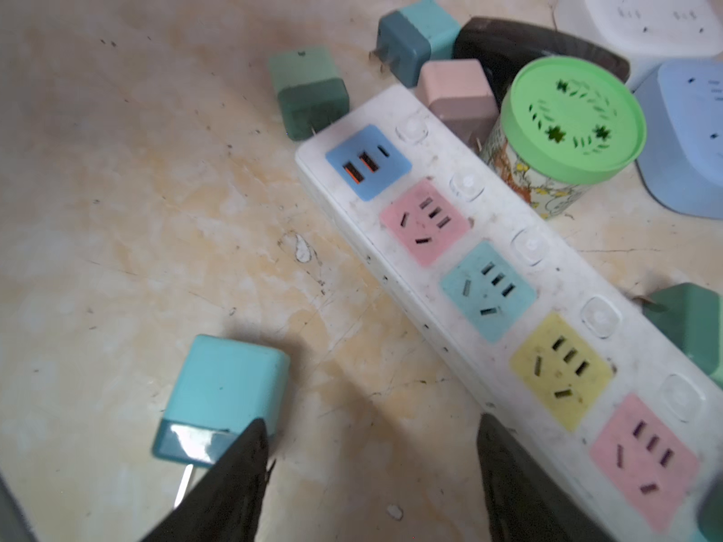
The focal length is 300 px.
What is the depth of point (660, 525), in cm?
11.3
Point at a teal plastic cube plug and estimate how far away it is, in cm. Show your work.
Location: (305, 74)
Opposite edges: (278, 100), (343, 81)
Size in pixels = sqrt((343 - 278)^2 + (100 - 81)^2) = 68 px
Physical size ≈ 3.9 cm
Depth = focal length * physical size / size in pixels = 300 * 3.9 / 68 = 17.2 cm
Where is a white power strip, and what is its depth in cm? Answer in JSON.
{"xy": [636, 458], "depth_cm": 11.9}
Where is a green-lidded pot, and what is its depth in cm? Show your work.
Location: (570, 130)
Opposite edges: (512, 82), (610, 178)
Size in pixels = sqrt((610 - 512)^2 + (178 - 82)^2) = 137 px
Physical size ≈ 6.4 cm
Depth = focal length * physical size / size in pixels = 300 * 6.4 / 137 = 14.0 cm
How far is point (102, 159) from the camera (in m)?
0.183
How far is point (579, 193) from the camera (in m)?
0.158
